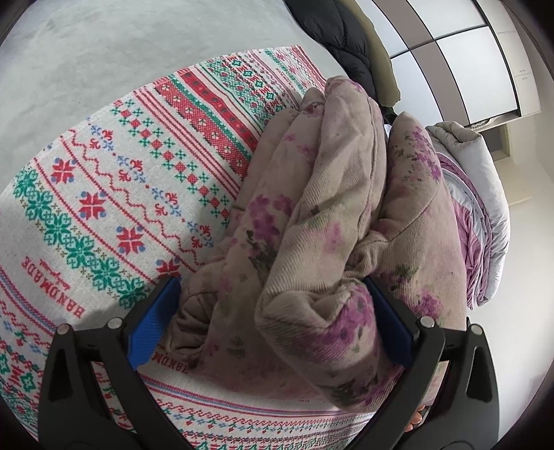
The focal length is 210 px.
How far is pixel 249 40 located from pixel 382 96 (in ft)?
1.912

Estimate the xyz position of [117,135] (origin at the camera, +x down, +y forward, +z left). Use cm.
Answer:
(-4.4, 8.3, 7.9)

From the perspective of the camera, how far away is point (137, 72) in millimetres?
88

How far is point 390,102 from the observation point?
1.823 feet

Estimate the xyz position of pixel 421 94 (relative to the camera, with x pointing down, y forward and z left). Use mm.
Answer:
(-1181, 1346, -1439)

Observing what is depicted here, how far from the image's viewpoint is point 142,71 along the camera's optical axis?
9.1cm

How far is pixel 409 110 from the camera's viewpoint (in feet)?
4.989

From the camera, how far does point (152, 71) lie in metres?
0.096

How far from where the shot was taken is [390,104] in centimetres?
56.4

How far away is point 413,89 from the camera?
1.365m

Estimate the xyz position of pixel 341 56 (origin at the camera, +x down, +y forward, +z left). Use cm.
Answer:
(-48.8, 46.7, -21.6)

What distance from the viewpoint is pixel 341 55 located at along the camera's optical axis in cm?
46.4

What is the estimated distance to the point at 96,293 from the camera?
6.7 cm
